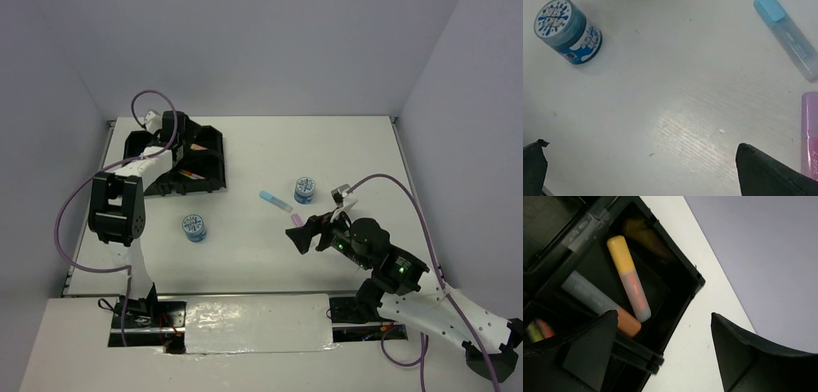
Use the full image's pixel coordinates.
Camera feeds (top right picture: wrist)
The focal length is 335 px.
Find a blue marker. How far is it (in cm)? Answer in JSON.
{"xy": [789, 35], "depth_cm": 35.1}
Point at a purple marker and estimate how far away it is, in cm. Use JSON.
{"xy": [815, 136], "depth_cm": 30.2}
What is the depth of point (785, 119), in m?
0.334
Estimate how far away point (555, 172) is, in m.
0.429
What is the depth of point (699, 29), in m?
0.416
